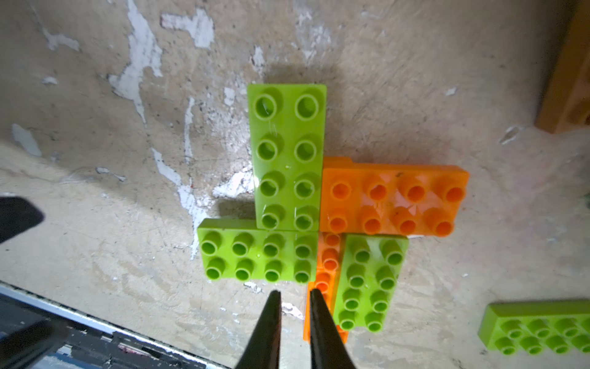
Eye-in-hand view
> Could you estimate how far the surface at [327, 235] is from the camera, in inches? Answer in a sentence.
From where the picture was taken, the surface at [327, 235] is about 4.4 in away.
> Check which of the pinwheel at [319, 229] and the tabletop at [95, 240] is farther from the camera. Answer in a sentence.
Of the pinwheel at [319, 229] and the tabletop at [95, 240], the one farther from the camera is the tabletop.
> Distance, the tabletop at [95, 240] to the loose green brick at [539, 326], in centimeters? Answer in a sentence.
The 3D distance between the tabletop at [95, 240] and the loose green brick at [539, 326] comes to 29.6 cm.
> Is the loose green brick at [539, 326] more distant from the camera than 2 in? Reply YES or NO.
YES
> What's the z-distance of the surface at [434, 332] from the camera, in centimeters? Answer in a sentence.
Seen from the camera, the surface at [434, 332] lies at a depth of 15.6 cm.
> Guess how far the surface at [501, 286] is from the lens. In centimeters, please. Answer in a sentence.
In this image, the depth of the surface at [501, 286] is roughly 13.7 cm.
